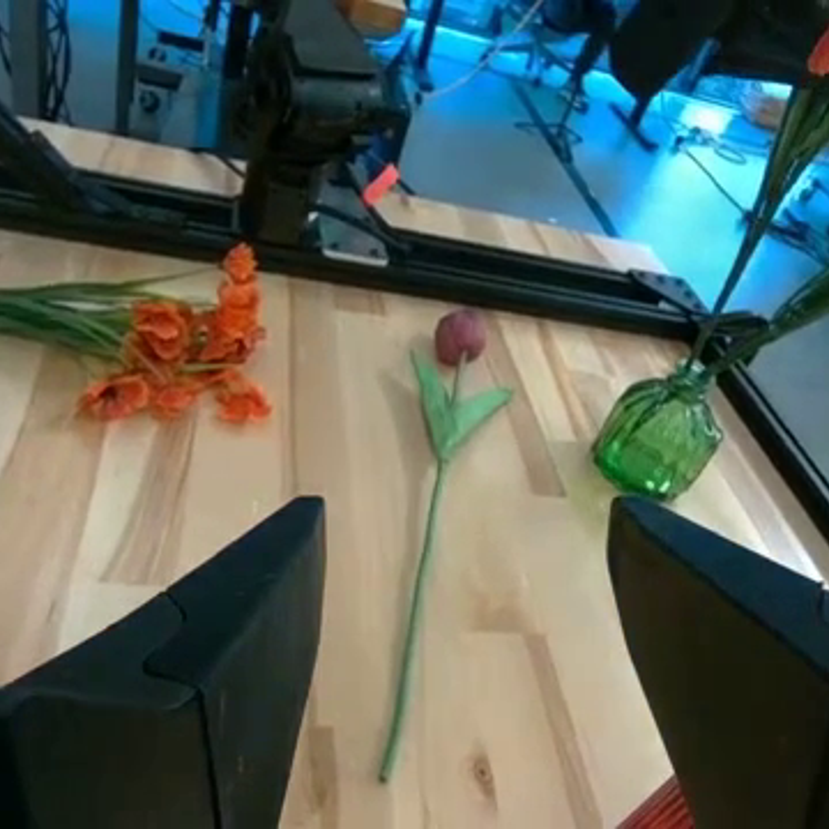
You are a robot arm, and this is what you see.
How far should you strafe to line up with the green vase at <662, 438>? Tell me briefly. Maybe 13.9 cm right.
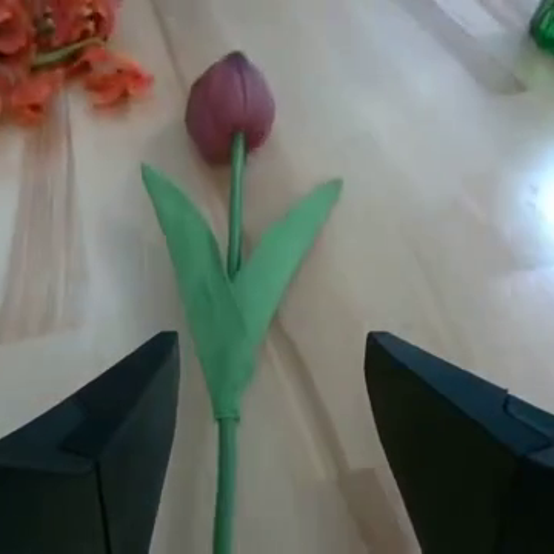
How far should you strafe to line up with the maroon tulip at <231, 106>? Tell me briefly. Maybe 1.3 cm left.
